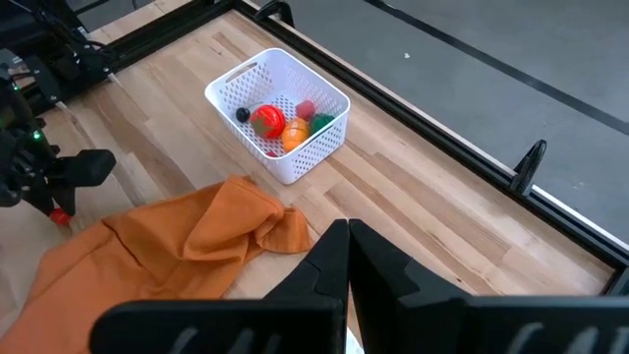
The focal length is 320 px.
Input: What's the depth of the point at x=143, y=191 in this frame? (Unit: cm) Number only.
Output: 49.8
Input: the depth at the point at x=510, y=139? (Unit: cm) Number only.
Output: 153.3
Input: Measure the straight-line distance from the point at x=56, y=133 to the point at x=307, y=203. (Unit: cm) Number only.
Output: 49.1
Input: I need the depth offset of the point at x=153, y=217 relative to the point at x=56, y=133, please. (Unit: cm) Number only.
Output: -14.4
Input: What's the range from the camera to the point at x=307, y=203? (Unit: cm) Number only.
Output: 46.7
